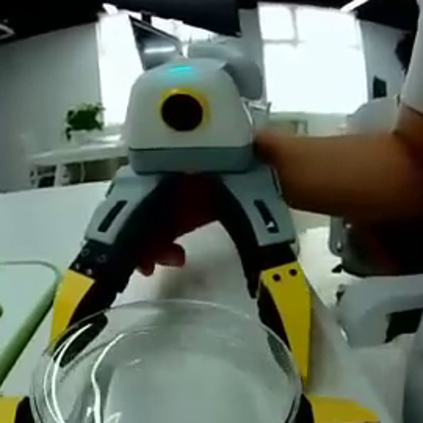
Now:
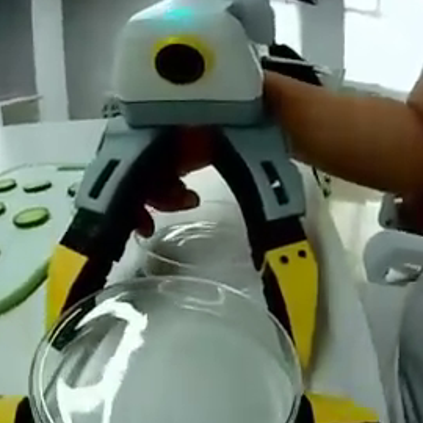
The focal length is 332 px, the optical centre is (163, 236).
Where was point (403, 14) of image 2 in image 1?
[322, 38]
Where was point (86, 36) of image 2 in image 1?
[10, 100]
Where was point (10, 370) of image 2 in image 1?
out of view
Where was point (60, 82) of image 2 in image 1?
out of view
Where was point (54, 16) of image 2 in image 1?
out of view
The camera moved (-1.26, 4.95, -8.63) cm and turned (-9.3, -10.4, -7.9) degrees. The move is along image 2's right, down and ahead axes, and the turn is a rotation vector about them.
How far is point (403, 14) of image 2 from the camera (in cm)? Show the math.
In image 1: (322, 38)
Lens distortion: too large to triangulate
Depth by eye ≈ 281.1 cm
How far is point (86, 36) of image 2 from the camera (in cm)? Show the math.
In image 1: (10, 100)
Lens distortion: too large to triangulate
Depth by eye ≈ 428.0 cm
